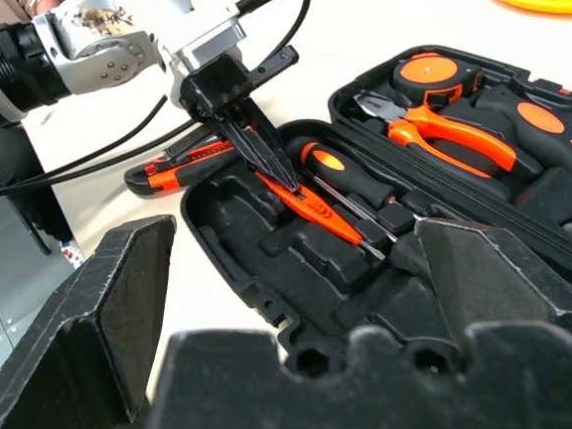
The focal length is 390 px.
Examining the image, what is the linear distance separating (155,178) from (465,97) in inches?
10.01

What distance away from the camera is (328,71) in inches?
15.86

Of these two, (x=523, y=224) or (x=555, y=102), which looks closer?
(x=523, y=224)

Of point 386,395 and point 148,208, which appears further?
point 148,208

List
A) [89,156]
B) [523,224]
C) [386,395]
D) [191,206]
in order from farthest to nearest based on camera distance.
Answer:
[89,156]
[191,206]
[523,224]
[386,395]

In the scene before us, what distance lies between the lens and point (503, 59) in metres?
0.37

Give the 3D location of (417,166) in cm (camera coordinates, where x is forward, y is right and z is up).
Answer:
(26.4, 8.7, 3.2)

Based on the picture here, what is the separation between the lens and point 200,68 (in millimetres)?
235

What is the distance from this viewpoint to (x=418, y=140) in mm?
280

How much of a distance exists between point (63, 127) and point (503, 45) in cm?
45.6

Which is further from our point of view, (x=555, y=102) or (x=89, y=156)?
(x=89, y=156)

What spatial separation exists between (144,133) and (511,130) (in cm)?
31.2

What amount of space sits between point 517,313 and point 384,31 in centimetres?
44.0

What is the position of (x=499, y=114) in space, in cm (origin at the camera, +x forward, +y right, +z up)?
(28.4, 15.1, 7.1)

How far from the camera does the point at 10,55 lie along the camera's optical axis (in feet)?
0.79

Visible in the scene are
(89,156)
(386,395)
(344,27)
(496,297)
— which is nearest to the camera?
(386,395)

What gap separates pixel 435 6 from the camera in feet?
1.51

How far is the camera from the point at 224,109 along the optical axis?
0.26 metres

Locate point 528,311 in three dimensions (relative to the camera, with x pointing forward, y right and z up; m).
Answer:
(0.065, 0.039, -0.016)

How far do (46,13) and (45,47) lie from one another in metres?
0.02

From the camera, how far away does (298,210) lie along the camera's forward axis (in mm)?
263

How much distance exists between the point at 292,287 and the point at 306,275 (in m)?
0.01

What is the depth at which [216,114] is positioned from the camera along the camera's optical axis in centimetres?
26.0
